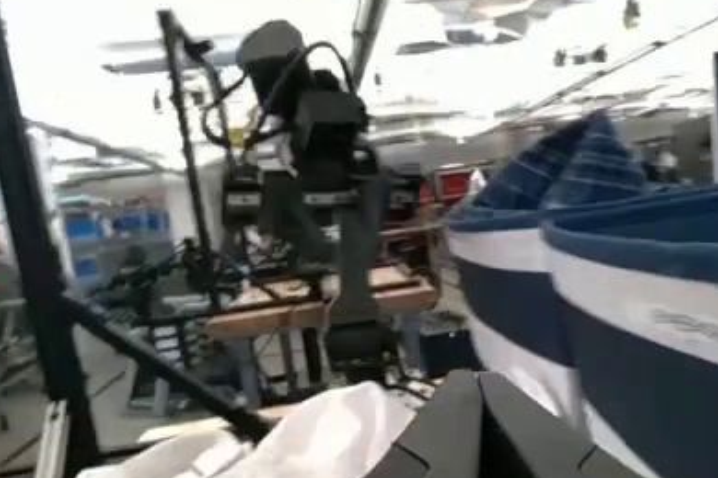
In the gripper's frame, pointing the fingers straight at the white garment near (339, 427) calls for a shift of 2.9 in left and 8.1 in down.
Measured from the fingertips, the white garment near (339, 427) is 15.1 in away.
